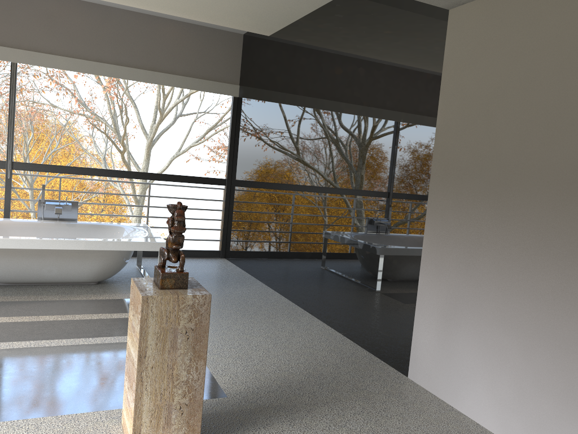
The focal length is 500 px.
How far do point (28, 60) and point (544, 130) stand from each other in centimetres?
541

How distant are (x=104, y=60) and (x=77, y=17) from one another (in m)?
0.54

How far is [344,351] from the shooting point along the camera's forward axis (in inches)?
142

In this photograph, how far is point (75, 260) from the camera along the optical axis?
4527mm

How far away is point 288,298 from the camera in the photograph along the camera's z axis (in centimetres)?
492

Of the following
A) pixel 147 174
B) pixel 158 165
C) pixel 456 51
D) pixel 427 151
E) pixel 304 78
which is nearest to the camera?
pixel 456 51

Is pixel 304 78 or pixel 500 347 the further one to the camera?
pixel 304 78

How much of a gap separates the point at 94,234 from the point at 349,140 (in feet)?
9.92

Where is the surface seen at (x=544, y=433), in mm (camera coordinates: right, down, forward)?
(1185, 1028, 2323)

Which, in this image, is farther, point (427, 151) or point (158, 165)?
point (158, 165)

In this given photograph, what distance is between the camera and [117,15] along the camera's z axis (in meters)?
5.95

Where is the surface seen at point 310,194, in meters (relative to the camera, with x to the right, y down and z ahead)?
(0.20, -0.16, 4.62)

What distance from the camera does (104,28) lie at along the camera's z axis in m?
5.91

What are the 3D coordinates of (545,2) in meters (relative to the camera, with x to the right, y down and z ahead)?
(1.25, -1.02, 2.43)

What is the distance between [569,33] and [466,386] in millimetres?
1873

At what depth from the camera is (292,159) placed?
5015 millimetres

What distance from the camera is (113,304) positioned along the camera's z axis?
424 centimetres

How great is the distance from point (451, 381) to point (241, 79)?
16.0 feet

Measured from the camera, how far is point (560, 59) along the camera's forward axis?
7.70ft

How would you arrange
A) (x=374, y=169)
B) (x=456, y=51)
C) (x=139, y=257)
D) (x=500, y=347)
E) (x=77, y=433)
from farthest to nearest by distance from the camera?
(x=139, y=257) > (x=374, y=169) > (x=456, y=51) > (x=500, y=347) > (x=77, y=433)

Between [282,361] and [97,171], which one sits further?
[97,171]

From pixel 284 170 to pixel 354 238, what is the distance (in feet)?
5.03

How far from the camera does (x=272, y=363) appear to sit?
128 inches
